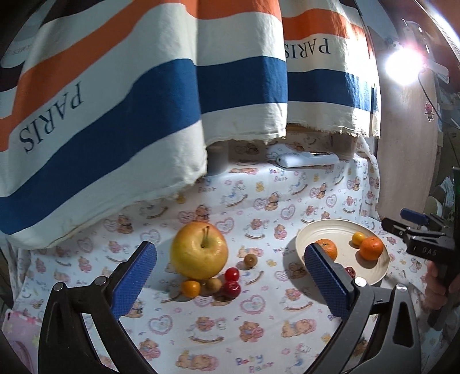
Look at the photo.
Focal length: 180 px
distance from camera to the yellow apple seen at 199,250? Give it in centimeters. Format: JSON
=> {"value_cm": 23.1}
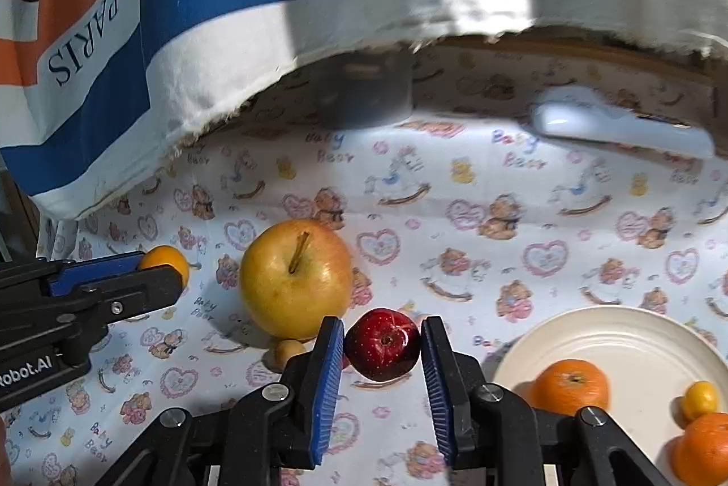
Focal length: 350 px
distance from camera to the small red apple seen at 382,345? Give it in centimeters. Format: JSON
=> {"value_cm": 11.4}
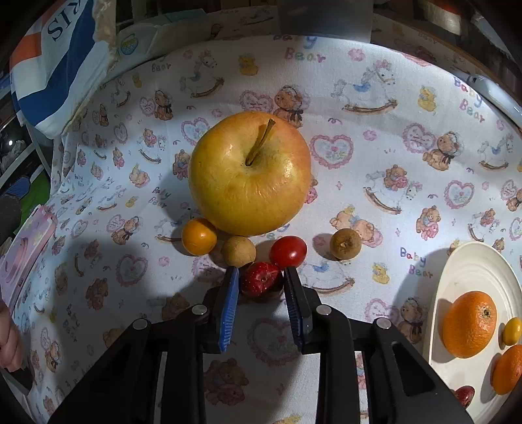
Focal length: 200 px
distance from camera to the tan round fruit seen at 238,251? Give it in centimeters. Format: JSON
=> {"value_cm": 12.9}
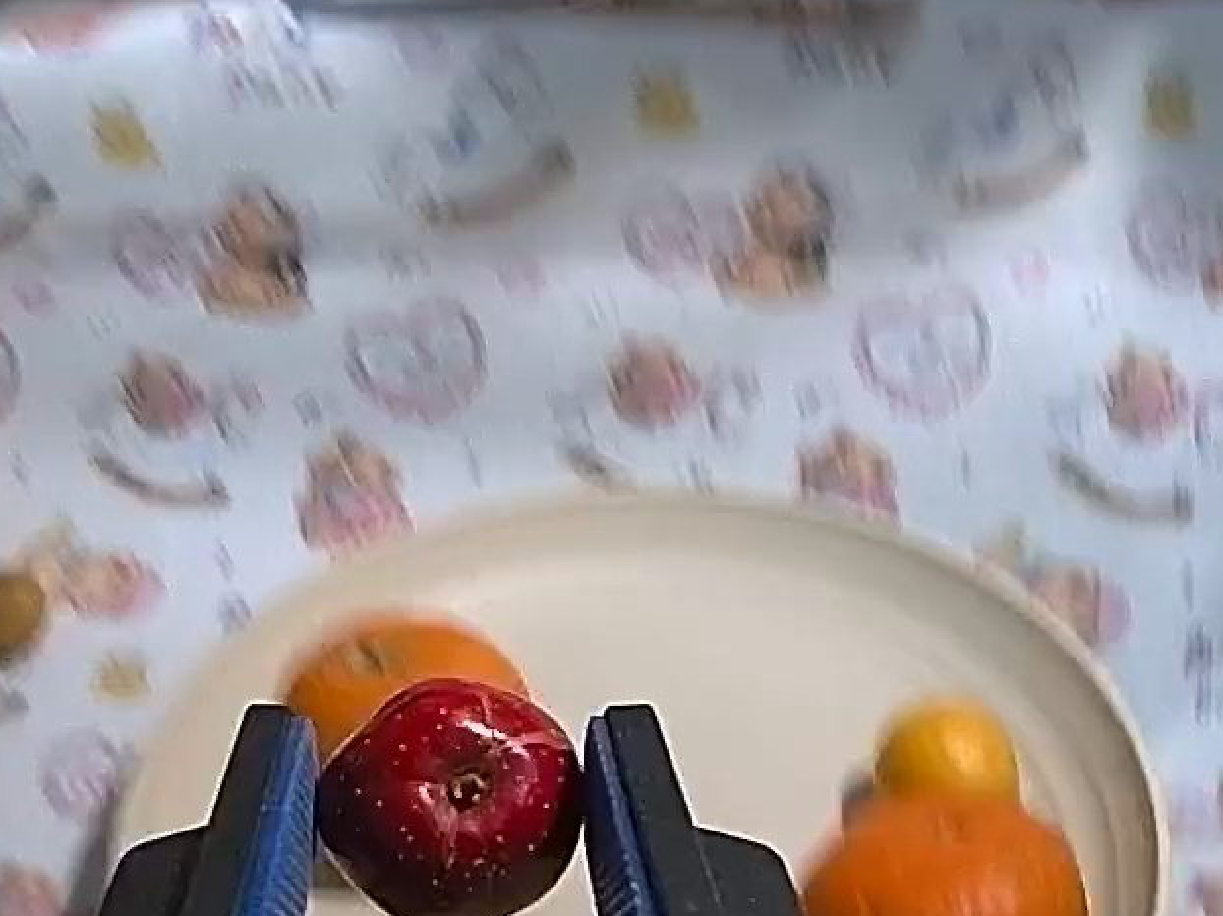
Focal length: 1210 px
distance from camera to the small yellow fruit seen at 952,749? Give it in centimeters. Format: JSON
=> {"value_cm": 20.6}
